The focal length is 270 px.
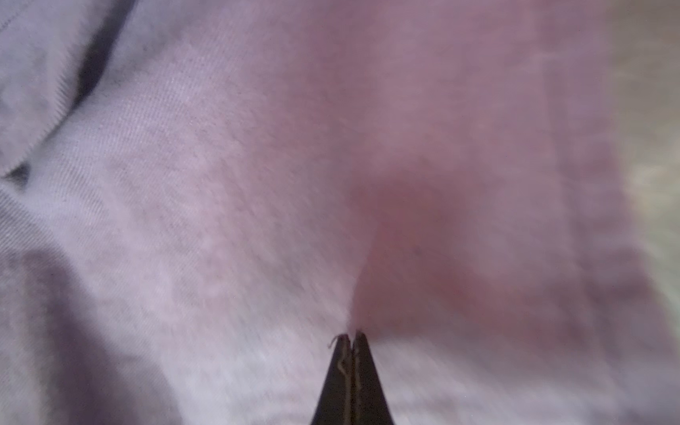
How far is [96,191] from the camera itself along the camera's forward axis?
0.357ft

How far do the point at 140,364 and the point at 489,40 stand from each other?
177 millimetres

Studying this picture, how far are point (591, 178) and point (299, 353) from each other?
0.391 ft

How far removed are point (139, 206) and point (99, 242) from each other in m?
0.025

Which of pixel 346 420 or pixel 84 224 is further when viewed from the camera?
pixel 84 224

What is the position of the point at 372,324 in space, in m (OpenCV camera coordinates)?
(0.013, 0.041, 0.108)

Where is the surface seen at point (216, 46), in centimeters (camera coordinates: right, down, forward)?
(-4.4, -5.6, 9.5)

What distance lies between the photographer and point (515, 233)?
0.088 meters

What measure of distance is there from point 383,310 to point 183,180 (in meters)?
0.091

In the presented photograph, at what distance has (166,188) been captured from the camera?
0.106 m

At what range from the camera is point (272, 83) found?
0.095 meters

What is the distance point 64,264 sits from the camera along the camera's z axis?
11.8 centimetres

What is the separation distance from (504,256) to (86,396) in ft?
0.587

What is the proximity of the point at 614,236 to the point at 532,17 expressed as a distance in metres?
0.067

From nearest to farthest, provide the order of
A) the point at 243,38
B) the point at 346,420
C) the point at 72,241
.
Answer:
the point at 346,420
the point at 243,38
the point at 72,241

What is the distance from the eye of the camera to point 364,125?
93mm

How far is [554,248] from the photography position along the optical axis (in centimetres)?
8.6

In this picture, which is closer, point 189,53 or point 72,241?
point 189,53

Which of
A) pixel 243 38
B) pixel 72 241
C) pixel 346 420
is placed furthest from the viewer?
pixel 72 241

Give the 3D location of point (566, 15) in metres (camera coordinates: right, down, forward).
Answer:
(0.065, -0.052, 0.072)

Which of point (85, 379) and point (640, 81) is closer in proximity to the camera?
point (640, 81)

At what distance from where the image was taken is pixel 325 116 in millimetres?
95

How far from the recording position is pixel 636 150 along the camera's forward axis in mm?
75
